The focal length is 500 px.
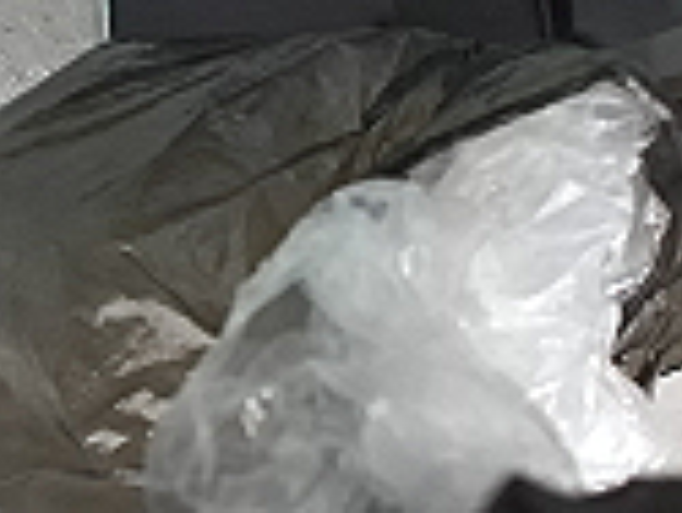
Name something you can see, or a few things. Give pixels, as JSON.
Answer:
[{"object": "trash bag", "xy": [100, 248]}]

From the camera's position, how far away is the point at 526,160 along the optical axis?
0.133 metres

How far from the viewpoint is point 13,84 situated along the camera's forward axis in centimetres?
51.0

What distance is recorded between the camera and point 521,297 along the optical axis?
131 mm

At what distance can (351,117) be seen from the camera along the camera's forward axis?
0.135m
